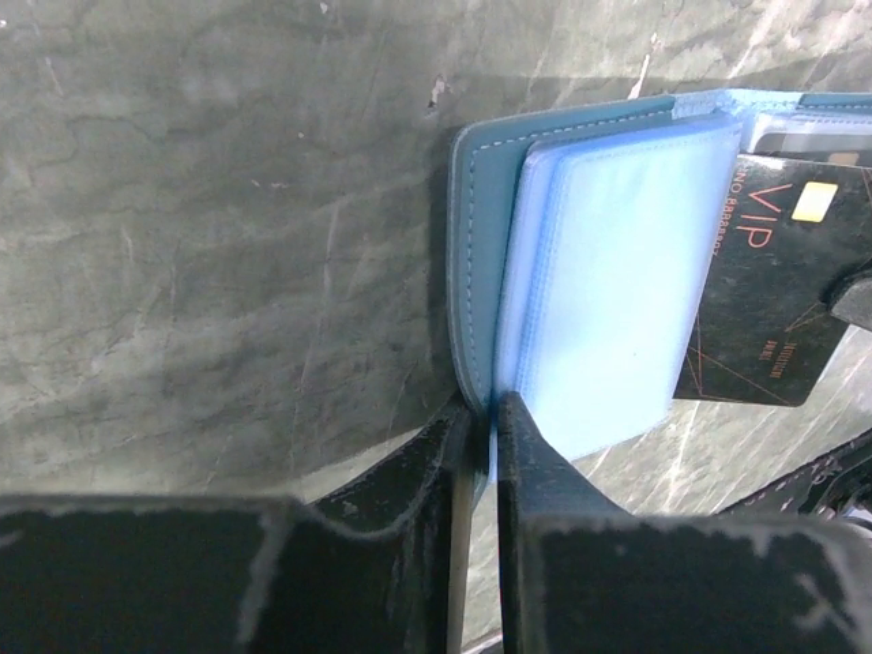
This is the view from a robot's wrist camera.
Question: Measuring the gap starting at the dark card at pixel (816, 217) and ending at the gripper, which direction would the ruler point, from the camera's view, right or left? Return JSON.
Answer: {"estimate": "left"}

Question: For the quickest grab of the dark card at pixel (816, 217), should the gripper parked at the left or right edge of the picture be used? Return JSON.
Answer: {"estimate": "right"}

